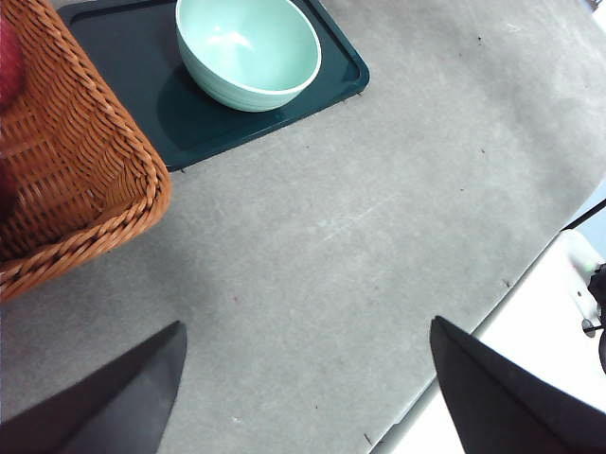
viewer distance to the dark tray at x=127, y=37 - 367 mm
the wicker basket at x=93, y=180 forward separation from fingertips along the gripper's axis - 181 mm
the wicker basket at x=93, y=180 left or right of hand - Left
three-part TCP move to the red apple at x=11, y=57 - 178 mm left, 77 mm up, 169 mm forward
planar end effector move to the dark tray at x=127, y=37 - 156 mm left, 94 mm up
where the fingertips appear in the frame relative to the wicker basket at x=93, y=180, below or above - Below
